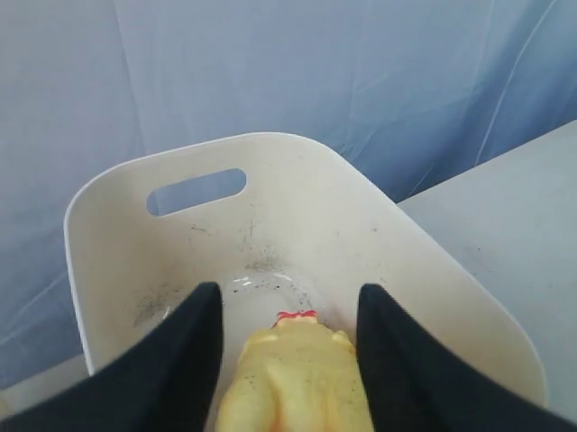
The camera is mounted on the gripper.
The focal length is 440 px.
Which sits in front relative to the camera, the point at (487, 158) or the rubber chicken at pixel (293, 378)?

Closer: the rubber chicken at pixel (293, 378)

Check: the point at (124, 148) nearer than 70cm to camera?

yes

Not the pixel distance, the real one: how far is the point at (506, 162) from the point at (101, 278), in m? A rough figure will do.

About 0.52m apart.

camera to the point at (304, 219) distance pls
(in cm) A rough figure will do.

Looks like 36cm.

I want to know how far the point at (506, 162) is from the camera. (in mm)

Looks like 586mm.

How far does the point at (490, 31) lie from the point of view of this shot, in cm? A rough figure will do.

I'd say 57cm.

